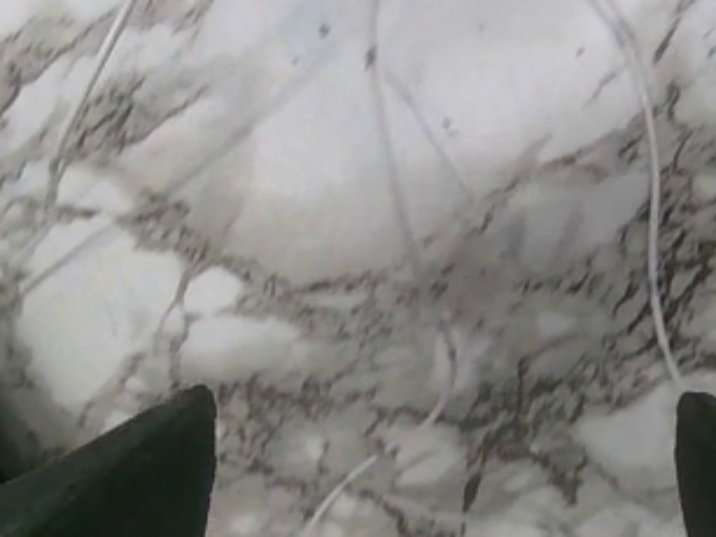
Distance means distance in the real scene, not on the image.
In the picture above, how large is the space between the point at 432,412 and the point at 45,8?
129mm

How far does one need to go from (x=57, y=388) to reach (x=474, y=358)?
0.385 ft

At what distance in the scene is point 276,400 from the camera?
0.22 m

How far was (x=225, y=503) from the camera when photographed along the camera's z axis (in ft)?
0.76

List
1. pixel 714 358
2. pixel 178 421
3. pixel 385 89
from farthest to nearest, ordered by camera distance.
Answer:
pixel 385 89
pixel 714 358
pixel 178 421

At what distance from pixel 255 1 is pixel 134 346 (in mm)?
89

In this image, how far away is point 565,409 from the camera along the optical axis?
0.603 ft

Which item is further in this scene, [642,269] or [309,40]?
[309,40]

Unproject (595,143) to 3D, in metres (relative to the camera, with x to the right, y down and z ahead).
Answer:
(0.045, -0.024, 0.170)

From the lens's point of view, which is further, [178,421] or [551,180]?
[551,180]

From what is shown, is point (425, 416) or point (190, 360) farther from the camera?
point (190, 360)

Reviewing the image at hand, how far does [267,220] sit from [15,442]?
0.346 ft

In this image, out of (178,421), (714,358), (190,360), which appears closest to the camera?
(178,421)

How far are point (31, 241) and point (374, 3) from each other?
0.364ft

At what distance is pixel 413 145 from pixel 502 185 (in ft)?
0.07

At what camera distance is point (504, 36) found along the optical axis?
0.572 ft

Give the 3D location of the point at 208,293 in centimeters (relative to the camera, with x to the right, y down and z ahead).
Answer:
(-3.4, 0.6, 21.9)

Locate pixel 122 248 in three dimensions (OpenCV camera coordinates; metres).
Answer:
(-0.055, -0.005, 0.228)

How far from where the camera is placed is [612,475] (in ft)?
0.60

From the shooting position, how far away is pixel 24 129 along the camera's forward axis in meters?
0.23

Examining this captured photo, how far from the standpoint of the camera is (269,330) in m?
0.21

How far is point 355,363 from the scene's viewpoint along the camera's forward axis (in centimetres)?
20.5

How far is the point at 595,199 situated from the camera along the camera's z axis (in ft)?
0.56
